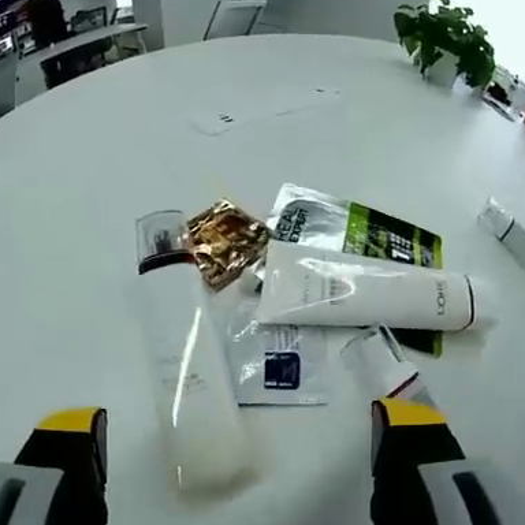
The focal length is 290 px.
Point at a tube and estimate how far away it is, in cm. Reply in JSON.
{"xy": [312, 287], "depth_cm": 18.0}
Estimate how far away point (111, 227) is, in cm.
23.6
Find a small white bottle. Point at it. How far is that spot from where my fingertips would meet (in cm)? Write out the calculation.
Where the fingertips would meet: pixel (233, 385), depth: about 12.4 cm
Small white bottle: pixel (200, 421), depth: about 12.1 cm
Forward = object depth - fingertip depth = 12.1 - 12.4 = -0.3 cm
Right of the fingertips: about -1.5 cm
Down from the fingertips: about 1.8 cm
Straight-line distance = sqrt(forward^2 + right^2 + down^2) = sqrt((-0.3)^2 + (-1.5)^2 + 1.8^2) = 2.4 cm
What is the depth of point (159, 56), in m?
0.59
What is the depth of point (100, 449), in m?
0.08
